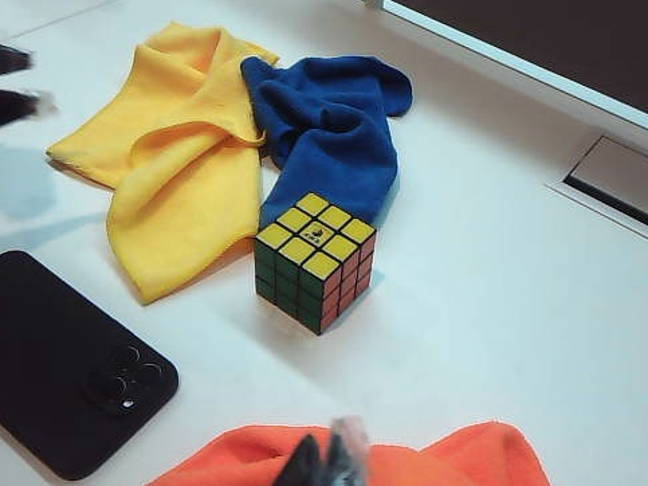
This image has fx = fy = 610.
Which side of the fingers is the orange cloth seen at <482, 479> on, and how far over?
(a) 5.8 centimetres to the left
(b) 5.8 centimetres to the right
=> (b) 5.8 centimetres to the right
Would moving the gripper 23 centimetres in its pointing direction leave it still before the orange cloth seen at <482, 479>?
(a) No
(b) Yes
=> (a) No
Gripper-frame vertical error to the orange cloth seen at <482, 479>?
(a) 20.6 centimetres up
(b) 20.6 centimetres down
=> (b) 20.6 centimetres down
